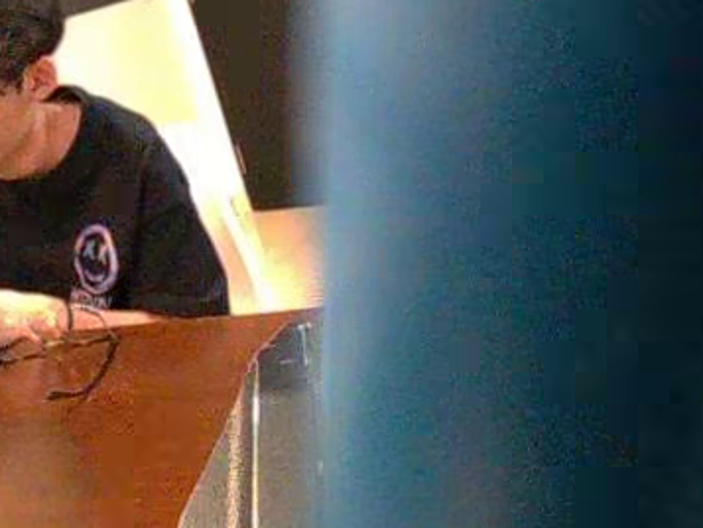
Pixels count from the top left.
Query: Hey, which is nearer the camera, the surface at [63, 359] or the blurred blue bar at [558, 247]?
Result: The blurred blue bar at [558, 247].
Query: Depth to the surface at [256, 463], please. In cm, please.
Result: 7.3 cm from the camera.
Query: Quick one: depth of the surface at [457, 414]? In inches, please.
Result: Roughly 2.6 in from the viewpoint.
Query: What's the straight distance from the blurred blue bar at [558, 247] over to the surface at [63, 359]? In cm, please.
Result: 72.8 cm or so.
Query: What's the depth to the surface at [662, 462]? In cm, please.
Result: Somewhere near 6.6 cm.
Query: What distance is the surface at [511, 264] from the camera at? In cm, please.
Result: It's roughly 6.2 cm from the lens.
